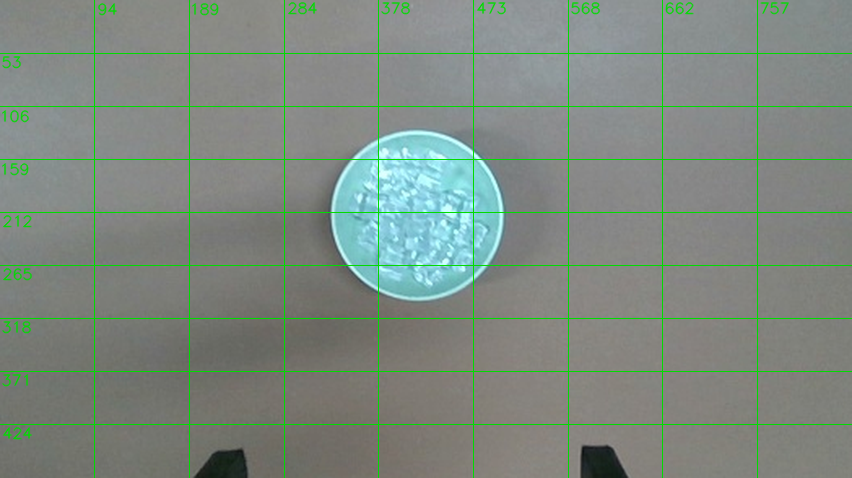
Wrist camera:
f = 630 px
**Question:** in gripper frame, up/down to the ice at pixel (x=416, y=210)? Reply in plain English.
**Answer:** I'd say 3.8 centimeters up.

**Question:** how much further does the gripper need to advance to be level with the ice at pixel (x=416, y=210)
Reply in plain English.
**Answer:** 36.4 centimeters or so.

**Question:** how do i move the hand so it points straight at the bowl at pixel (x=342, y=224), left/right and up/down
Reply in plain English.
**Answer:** It needs 7.6 centimeters left and 2.8 centimeters up.

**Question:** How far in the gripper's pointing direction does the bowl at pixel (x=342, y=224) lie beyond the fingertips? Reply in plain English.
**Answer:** About 34.6 centimeters, forward only.

